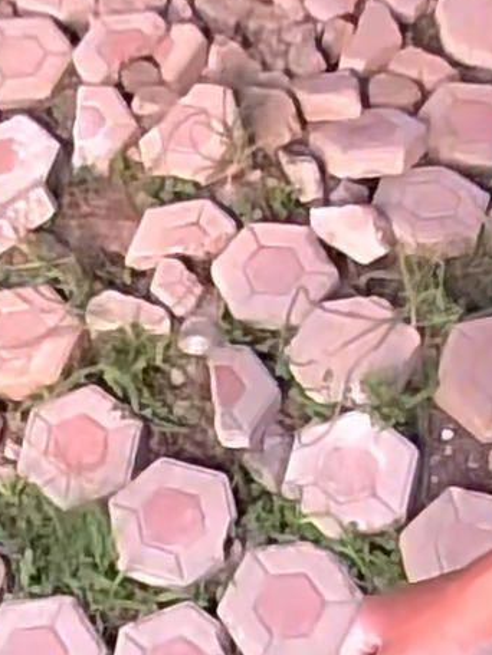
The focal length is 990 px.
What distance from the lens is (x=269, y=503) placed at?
155.9 cm

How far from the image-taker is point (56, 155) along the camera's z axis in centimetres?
194.5

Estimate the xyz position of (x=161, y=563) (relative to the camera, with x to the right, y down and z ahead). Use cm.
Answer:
(-13.2, 37.1, 152.2)

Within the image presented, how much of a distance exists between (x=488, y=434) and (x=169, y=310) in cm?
58.2

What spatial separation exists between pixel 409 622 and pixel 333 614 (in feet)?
2.929

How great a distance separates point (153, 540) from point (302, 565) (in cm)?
23.9

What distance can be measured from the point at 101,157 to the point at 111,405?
556 mm

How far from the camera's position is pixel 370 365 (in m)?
1.632

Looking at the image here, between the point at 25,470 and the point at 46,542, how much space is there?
13.7 centimetres

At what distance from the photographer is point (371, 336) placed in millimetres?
1672

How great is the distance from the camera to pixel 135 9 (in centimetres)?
206.4

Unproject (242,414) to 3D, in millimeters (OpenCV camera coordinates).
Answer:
(-6, 146, 1648)

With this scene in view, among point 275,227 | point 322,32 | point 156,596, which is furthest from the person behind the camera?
point 322,32

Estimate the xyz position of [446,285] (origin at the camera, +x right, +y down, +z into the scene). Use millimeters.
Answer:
(347, -71, 1745)

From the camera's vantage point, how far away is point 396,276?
5.782ft

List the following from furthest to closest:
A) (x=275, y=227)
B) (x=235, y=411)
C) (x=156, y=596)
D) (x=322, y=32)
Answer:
(x=322, y=32), (x=275, y=227), (x=235, y=411), (x=156, y=596)

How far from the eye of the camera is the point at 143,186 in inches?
73.66

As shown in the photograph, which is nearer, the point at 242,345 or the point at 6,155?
the point at 242,345

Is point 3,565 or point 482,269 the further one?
point 482,269

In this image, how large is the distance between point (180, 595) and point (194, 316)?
1.634ft

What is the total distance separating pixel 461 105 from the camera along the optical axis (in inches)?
78.39

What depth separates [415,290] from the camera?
1678 millimetres

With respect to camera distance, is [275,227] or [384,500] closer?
[384,500]
